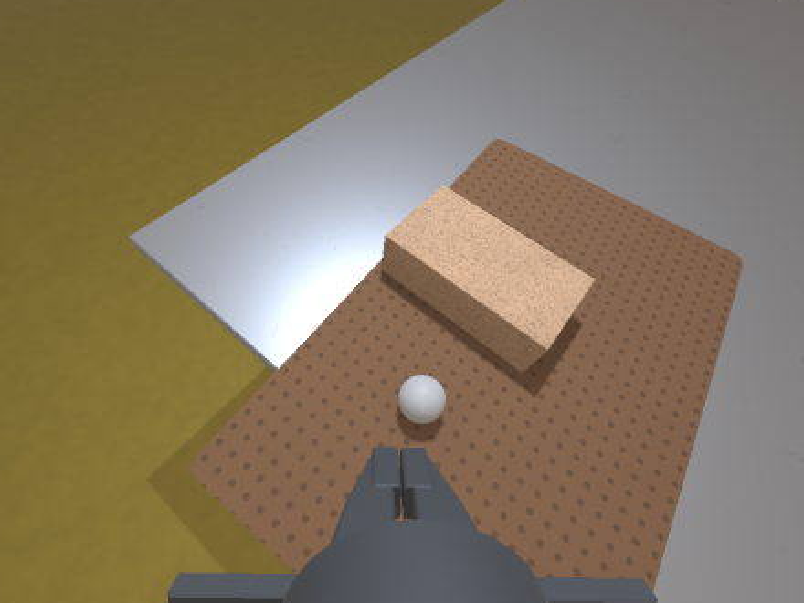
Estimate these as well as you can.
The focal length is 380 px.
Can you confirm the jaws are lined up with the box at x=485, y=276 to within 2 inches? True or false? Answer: false
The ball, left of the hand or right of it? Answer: right
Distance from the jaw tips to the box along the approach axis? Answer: 9.3 inches
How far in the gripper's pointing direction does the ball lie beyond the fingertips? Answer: 6.7 inches
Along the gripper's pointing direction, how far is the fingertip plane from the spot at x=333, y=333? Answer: 9.8 inches
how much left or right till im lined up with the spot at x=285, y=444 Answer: 3.5 inches left
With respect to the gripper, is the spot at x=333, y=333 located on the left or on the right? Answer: left
